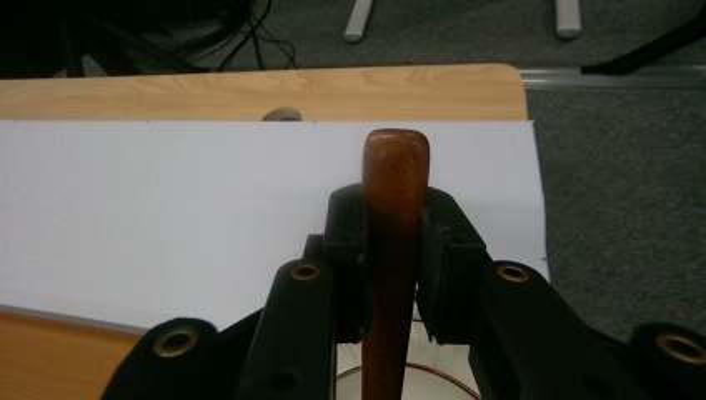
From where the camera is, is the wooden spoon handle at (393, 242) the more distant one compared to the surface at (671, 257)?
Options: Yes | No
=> No
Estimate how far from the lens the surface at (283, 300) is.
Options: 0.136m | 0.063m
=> 0.063m
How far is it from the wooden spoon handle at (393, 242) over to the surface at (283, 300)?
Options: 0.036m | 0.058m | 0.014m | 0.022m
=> 0.036m
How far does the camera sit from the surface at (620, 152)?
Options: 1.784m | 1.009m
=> 1.009m
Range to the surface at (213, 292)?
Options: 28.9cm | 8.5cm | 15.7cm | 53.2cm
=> 28.9cm
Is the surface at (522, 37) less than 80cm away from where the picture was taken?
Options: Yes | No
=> No
